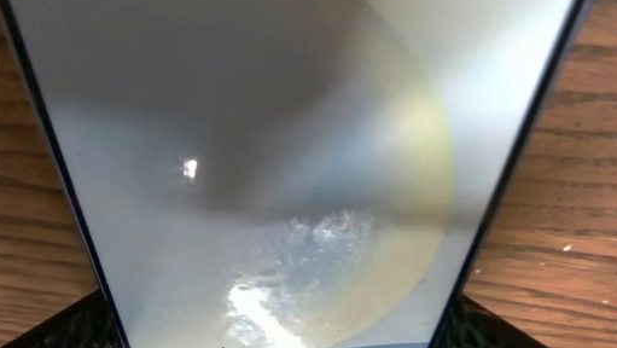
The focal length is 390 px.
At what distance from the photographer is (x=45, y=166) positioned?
7.1cm

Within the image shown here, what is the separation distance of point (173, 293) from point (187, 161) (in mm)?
32

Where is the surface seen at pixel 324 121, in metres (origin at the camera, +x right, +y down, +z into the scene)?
(0.002, -0.008, 0.063)

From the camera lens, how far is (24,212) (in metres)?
0.077

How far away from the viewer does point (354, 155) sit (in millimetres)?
67

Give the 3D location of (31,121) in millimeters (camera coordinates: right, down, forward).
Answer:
(-49, -9, 66)

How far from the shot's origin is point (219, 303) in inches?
3.27

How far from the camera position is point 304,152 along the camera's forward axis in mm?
66

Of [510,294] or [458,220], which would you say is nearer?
[458,220]

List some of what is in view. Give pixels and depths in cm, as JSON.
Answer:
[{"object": "phone", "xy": [284, 170], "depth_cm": 6.8}]

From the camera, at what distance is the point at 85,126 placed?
0.062m

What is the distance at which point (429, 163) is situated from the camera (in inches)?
2.70

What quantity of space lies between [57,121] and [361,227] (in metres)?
0.056

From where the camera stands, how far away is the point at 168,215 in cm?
7.1

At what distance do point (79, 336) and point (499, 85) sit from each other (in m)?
0.087

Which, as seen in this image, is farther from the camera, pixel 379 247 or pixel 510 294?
pixel 510 294

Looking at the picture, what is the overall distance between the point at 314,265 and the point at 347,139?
0.028 meters

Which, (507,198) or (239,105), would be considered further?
(507,198)
